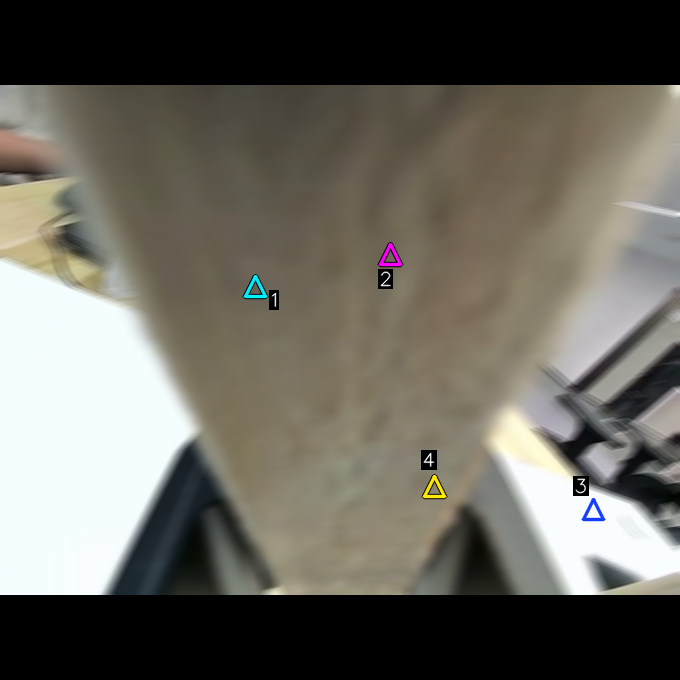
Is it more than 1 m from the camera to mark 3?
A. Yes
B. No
B. No
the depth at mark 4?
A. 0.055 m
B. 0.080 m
A. 0.055 m
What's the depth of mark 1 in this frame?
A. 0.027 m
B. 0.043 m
B. 0.043 m
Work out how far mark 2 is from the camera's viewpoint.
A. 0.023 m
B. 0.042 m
B. 0.042 m
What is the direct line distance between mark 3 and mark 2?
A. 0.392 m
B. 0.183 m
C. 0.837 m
C. 0.837 m
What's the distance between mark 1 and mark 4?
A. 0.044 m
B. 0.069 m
A. 0.044 m
